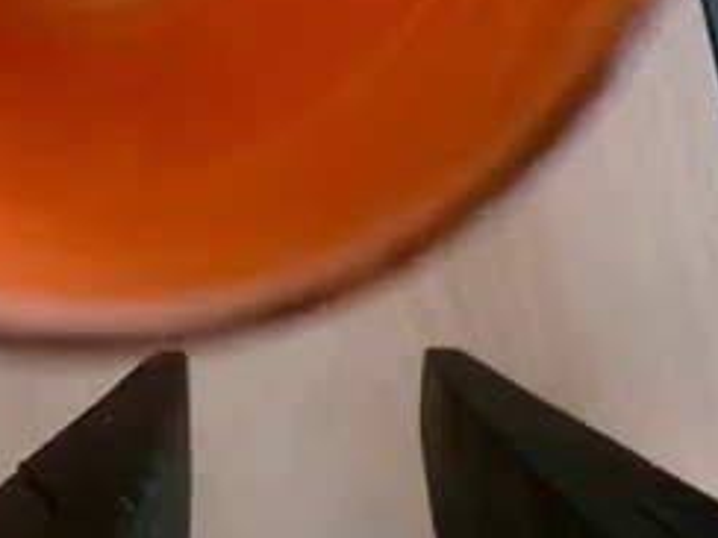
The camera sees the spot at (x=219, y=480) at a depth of 0.200 m.
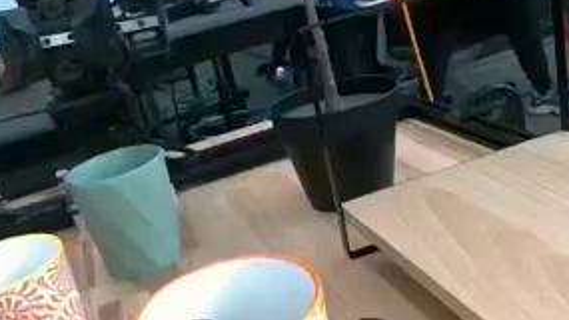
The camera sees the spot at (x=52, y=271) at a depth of 0.365 m.
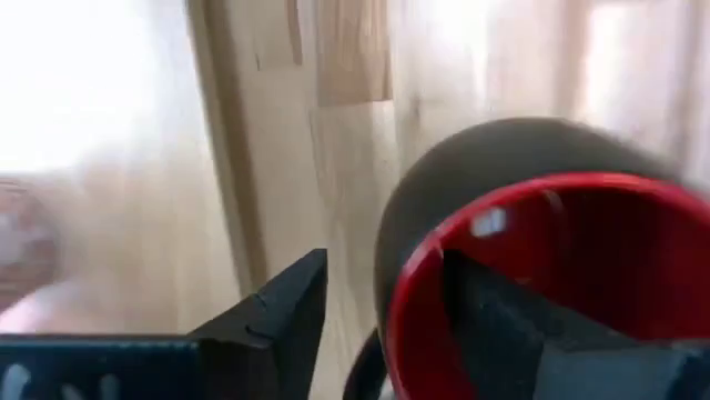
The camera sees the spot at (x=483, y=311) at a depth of 0.080 m.
